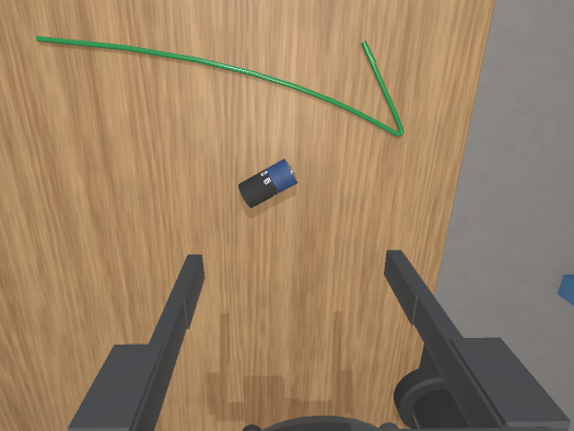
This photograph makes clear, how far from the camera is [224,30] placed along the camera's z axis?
0.855ft

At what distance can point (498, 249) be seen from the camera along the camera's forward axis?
1.434 metres

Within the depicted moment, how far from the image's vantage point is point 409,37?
273 mm

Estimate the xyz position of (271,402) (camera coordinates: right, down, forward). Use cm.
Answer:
(-2.2, 23.3, 42.6)

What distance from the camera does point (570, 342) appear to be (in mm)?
1649

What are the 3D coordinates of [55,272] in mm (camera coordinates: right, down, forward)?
(-251, 61, 339)

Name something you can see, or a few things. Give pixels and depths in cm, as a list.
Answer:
- battery (267, 183): 28.9 cm

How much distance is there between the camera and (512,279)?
1495 mm

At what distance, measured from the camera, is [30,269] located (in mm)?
336

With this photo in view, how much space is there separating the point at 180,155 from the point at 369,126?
17.9 centimetres

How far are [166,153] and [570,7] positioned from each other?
146.2 centimetres

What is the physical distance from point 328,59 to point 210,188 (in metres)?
0.161

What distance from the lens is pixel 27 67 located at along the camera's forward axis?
0.261m

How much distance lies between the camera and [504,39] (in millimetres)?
1115
